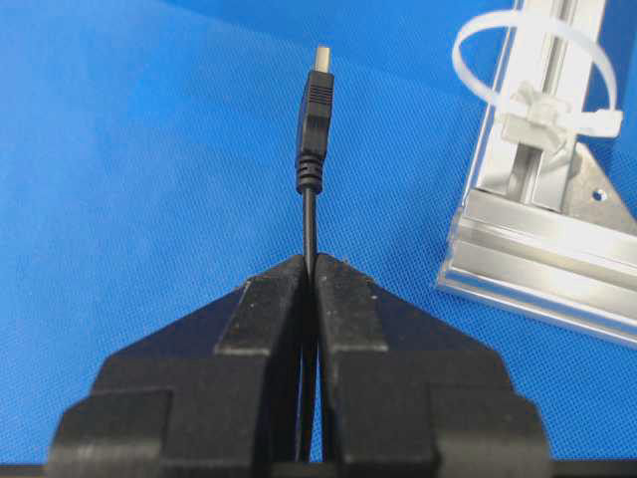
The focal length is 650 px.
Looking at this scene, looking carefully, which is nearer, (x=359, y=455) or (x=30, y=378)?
(x=359, y=455)

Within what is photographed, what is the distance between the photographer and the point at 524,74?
0.226 m

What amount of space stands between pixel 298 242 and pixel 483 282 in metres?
0.070

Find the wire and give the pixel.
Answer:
(314, 119)

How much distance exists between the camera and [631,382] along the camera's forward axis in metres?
0.219

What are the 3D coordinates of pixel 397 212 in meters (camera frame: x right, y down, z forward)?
(0.031, -0.013, 0.241)

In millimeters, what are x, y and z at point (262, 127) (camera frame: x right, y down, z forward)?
(-20, -47, 252)

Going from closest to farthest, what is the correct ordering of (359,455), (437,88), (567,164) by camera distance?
(359,455)
(567,164)
(437,88)

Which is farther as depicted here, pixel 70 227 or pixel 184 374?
pixel 70 227

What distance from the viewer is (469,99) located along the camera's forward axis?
0.833 ft

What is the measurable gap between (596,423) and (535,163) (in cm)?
8.9

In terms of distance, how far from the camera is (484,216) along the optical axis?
0.212 m

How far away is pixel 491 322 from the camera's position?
0.225 metres

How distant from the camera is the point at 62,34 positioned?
0.263 m

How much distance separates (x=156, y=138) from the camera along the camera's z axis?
0.250 meters

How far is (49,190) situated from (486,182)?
0.159 metres

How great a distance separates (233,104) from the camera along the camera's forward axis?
10.04 inches
